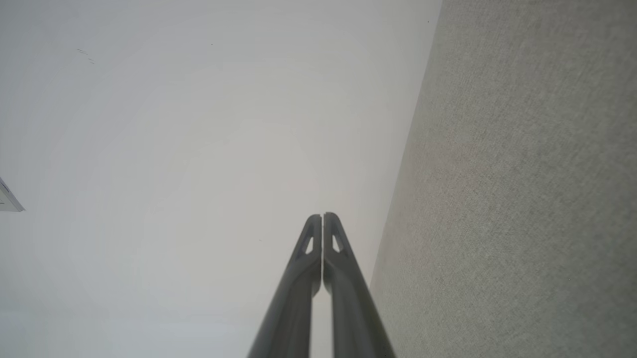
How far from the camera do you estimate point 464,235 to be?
0.729ft

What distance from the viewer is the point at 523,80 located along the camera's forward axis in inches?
6.34

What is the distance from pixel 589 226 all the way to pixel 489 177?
7.7 centimetres

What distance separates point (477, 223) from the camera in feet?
0.667

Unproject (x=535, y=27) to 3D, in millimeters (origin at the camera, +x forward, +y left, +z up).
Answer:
(150, -140, 96)

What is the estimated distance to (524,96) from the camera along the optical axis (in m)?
0.160

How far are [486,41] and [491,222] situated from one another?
15.1 centimetres

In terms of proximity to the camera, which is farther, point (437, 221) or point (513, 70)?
point (437, 221)

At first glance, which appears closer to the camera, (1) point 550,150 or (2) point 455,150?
(1) point 550,150

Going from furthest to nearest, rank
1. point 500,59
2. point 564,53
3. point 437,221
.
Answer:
point 437,221
point 500,59
point 564,53

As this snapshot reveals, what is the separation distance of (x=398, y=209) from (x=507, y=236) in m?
0.262

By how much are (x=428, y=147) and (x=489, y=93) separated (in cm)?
11.8

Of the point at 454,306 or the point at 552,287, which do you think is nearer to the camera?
the point at 552,287

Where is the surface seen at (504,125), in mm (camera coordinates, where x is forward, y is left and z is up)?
(177, -137, 38)

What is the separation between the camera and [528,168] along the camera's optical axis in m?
0.156

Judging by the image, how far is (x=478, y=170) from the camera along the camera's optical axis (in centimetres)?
20.5

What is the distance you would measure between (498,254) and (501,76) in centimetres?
13.5

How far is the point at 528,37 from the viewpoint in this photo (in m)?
0.157

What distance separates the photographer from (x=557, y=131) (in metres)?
0.136

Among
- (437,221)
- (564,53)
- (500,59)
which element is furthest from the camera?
(437,221)

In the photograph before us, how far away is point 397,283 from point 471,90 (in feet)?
1.056

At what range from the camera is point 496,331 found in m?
0.179

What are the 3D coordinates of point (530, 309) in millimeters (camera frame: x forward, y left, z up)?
(152, -137, -86)
